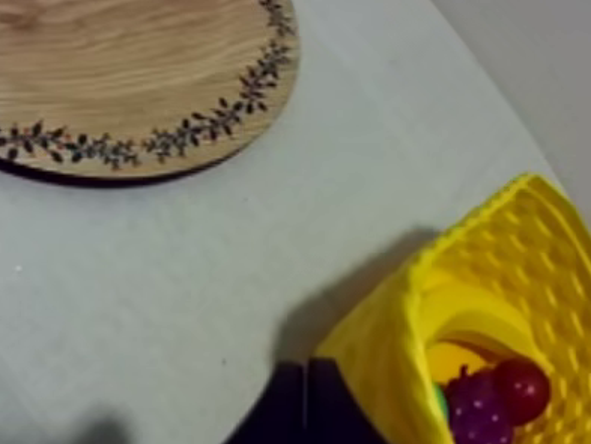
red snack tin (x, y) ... Red snack tin not found.
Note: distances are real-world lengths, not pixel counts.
Euclidean distance the spot at pixel column 364, row 139 to the spot at pixel column 235, row 340 ... 18.8 centimetres.
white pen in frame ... N.
small red fruit visible ... Y.
